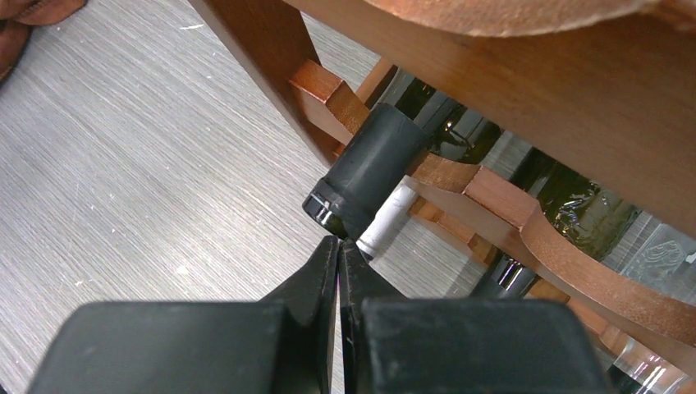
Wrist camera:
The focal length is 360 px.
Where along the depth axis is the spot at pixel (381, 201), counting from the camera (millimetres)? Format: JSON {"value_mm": 150}
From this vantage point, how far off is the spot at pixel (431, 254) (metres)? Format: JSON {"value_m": 0.284}
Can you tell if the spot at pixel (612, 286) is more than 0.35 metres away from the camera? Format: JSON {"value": false}
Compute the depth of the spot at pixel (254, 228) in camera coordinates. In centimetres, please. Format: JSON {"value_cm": 31.0}
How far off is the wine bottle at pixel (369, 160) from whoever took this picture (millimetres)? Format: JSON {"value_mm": 145}
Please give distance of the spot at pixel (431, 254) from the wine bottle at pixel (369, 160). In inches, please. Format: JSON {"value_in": 6.4}
